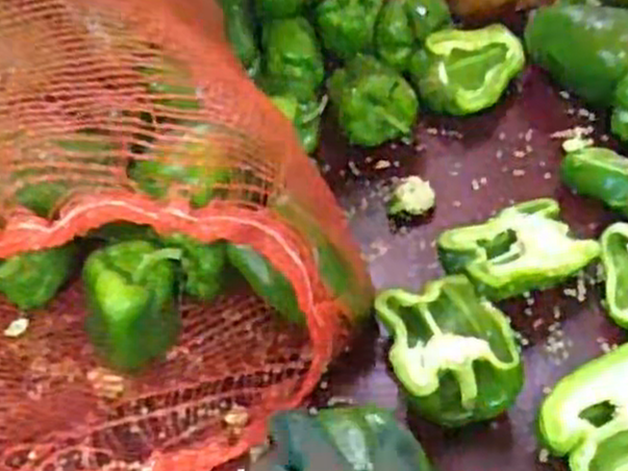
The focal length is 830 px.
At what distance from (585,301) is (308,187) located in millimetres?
216

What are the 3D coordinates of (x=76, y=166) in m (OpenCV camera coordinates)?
(-0.144, -0.042, 0.507)

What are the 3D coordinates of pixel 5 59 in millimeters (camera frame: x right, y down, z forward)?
(-196, -112, 530)

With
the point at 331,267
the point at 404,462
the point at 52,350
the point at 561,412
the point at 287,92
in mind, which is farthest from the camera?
the point at 287,92

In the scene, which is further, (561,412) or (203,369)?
(203,369)

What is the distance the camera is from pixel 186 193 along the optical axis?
0.501 m

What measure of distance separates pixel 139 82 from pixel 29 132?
7.4 centimetres

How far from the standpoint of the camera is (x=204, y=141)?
0.513 meters

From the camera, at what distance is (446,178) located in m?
0.681

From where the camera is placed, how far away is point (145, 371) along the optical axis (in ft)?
1.848

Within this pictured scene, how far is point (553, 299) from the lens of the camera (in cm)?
58.4

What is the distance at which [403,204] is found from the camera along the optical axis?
650 millimetres

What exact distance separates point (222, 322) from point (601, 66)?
0.383m

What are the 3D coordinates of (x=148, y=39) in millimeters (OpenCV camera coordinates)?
(-110, -130, 551)

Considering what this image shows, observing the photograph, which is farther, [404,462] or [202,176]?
[202,176]

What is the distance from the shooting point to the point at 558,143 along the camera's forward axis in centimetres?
69.2

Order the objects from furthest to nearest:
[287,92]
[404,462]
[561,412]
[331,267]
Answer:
[287,92] → [331,267] → [561,412] → [404,462]

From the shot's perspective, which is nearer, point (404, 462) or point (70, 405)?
point (404, 462)

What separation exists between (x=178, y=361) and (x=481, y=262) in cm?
21.9

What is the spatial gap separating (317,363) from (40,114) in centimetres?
23.4

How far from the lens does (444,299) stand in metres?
0.568

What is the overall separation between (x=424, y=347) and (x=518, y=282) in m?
0.081

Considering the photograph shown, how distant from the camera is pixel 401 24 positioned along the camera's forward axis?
2.421ft
